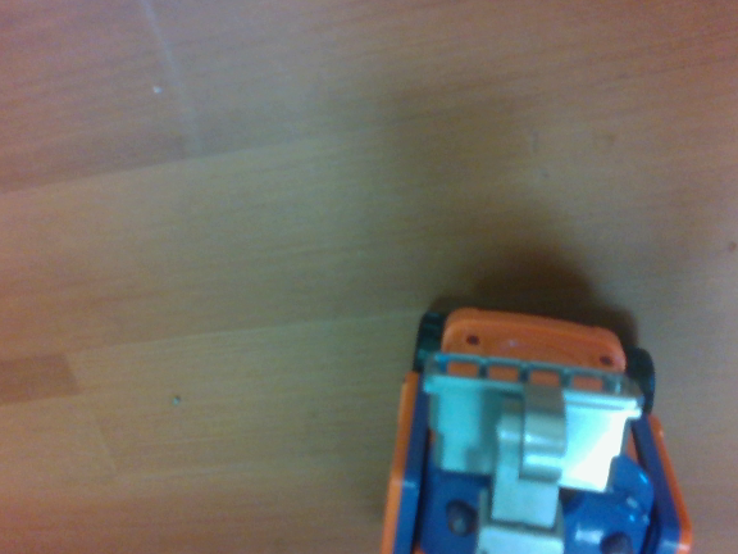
Question: Report the depth value at pixel (516,110).
Answer: 12.7 cm.

Question: please estimate depth for pixel (574,57)
Answer: 12.3 cm.

Question: What distance separates pixel (1,42) from the camera?
Answer: 13.1 cm.

